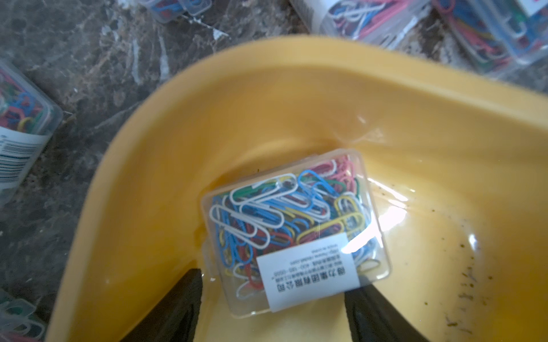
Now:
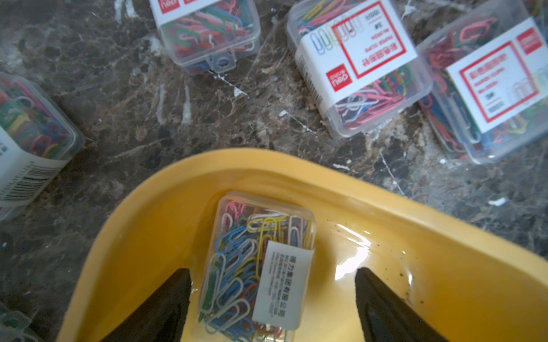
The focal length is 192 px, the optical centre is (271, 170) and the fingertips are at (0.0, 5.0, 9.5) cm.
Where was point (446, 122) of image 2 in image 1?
[477, 22]
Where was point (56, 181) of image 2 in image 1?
[41, 162]
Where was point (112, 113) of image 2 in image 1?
[86, 80]
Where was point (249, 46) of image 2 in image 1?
out of view
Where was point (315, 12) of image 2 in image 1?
out of view
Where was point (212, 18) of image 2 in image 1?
out of view
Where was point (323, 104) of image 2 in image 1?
[315, 18]
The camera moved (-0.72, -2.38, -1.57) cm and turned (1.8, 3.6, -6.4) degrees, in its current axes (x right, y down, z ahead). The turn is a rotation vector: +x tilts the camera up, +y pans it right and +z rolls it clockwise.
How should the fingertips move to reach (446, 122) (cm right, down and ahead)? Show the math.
Same point in image 1: (477, 22)
Lens distortion: small
Corrected for the turn = (477, 22) rotated by (-1.8, -3.6, 6.4) degrees = (462, 61)
Disparity in y = 61 - 122 = -61 px
Pixels from centre = 61 - 170 = -109 px
Depth = (focal length * move down - pixels from centre * move ahead) / disparity = (192 * (-2.38) - (-109) * (-1.57)) / (-61) = (-456.96 - 171.13) / (-61) = -628.09 / (-61) = 10.3 cm
Right of the camera ~ 9.4 cm
Down from the camera ~ -2.4 cm
Offset = (right, down, depth) - fingertips = (9.4, -2.4, 10.3) - (0.0, 5.0, 9.5) = (9.4, -7.4, 0.8) cm
Is that point where the fingertips would close? no
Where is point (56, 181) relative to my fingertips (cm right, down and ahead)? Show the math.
Same point in image 1: (41, 162)
Lens distortion: small
Corrected for the turn = (41, 162) rotated by (-1.8, -3.6, 6.4) degrees = (12, 139)
Disparity in x = 12 - 56 = -44 px
Pixels from centre = 12 - 271 = -259 px
Depth = (focal length * move right - pixels from centre * move ahead) / disparity = (192 * (-0.72) - (-259) * (-1.57)) / (-44) = (-138.24 - 406.63) / (-44) = -544.87 / (-44) = 12.4 cm
Right of the camera = (x - centre x) * depth / focal length = (56 - 271) * 12.4 / 192 = -13.9 cm
Down from the camera = (y - centre y) * depth / focal length = (181 - 170) * 12.4 / 192 = 0.7 cm
Offset = (right, down, depth) - fingertips = (-13.9, 0.7, 12.4) - (0.0, 5.0, 9.5) = (-13.9, -4.3, 2.9) cm
Is that point where the fingertips would close? no
